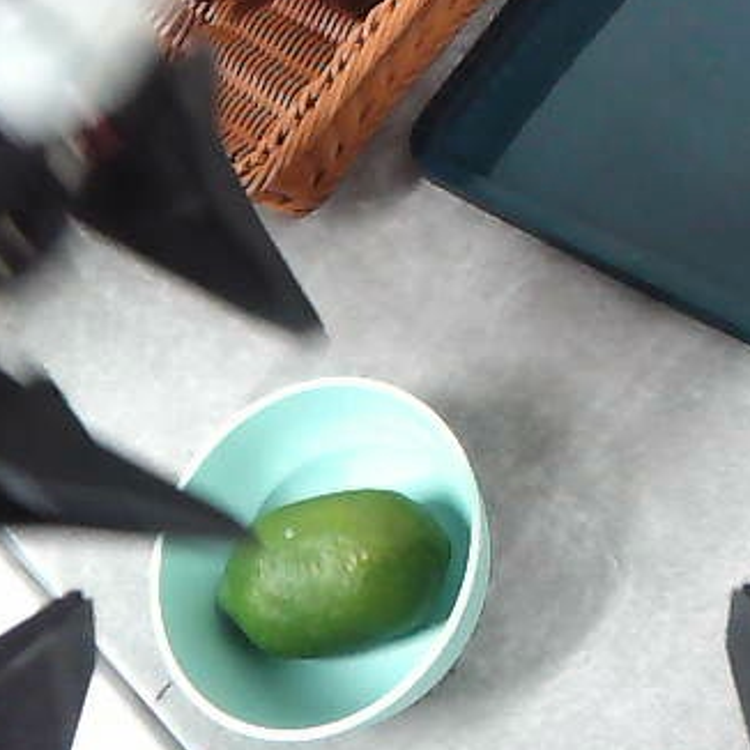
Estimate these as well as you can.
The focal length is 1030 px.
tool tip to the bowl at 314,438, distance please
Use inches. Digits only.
10.4
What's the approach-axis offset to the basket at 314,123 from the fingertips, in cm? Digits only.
31.6
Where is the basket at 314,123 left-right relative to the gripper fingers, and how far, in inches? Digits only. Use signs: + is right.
-1.5
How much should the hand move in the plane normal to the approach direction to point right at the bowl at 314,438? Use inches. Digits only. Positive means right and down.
[-1.4, 3.6]
